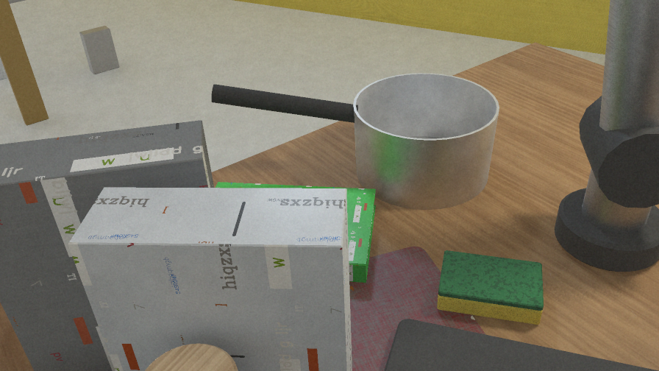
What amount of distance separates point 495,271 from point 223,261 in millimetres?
316

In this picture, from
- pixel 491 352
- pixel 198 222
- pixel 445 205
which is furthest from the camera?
pixel 445 205

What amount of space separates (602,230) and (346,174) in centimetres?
30.6

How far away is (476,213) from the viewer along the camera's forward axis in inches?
27.41

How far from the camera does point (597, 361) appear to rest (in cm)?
50.7

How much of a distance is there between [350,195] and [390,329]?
183mm

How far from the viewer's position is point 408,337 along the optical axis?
1.758ft

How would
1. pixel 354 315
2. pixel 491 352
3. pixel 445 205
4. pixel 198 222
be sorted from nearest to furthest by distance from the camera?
1. pixel 198 222
2. pixel 491 352
3. pixel 354 315
4. pixel 445 205

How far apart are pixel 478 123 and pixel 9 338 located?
572mm

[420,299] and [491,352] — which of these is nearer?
[491,352]

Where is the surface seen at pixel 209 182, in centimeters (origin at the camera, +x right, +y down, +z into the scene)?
(-9.0, -0.2, 45.7)

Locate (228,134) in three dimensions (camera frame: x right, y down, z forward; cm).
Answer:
(-43.5, -22.0, 262.2)

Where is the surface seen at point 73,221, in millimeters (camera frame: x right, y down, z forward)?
(-182, 26, 433)

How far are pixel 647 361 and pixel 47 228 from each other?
1.623 ft

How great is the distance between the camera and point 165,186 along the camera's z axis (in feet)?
1.41

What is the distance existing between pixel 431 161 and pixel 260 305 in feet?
1.12

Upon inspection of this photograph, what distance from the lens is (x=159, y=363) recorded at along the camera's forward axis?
370mm

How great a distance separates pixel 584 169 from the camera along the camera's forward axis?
0.76 m

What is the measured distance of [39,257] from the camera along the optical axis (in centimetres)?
44.4

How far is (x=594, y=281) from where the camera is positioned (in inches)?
23.63

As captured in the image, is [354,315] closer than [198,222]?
No

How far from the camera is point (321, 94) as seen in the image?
2898 mm

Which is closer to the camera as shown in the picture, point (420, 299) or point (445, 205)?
point (420, 299)
